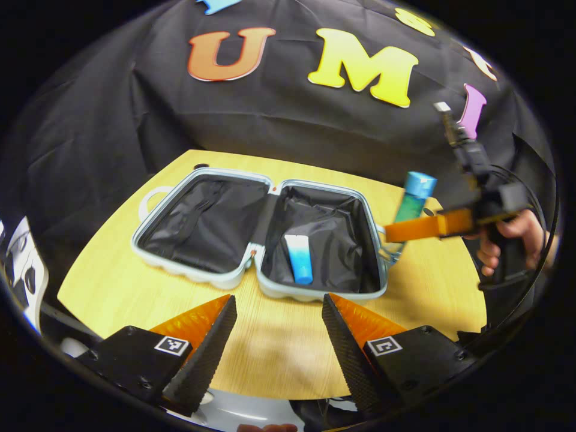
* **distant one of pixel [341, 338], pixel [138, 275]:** pixel [138, 275]
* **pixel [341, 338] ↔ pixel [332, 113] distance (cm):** 64
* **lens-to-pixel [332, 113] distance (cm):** 52
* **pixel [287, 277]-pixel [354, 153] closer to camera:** pixel [287, 277]
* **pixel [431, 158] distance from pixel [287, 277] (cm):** 72
